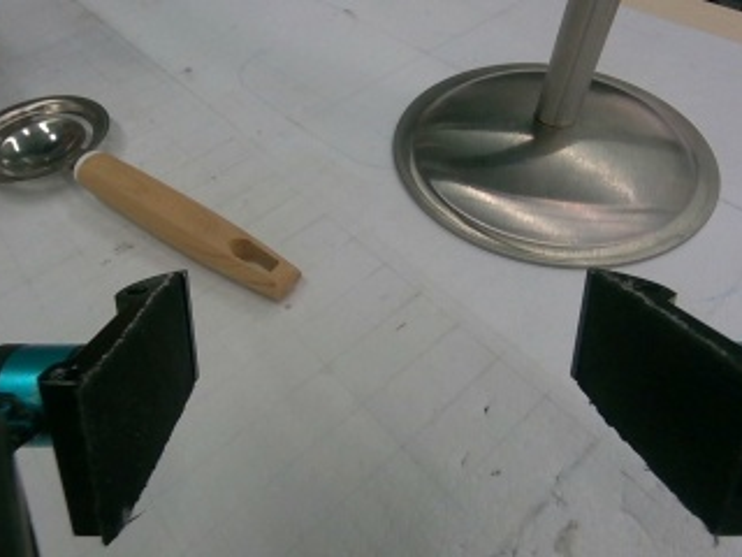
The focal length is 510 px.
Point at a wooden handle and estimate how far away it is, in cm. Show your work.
Position in the image: (149, 203)
Opposite edges: (173, 244), (199, 202)
Size in the image = sqrt((199 - 173)^2 + (244 - 202)^2) = 49 px
Physical size: about 2.1 cm
Distance = focal length * physical size / size in the image = 510 * 2.1 / 49 = 21.9 cm
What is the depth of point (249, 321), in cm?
19.4
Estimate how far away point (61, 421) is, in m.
0.067
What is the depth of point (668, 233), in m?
0.201
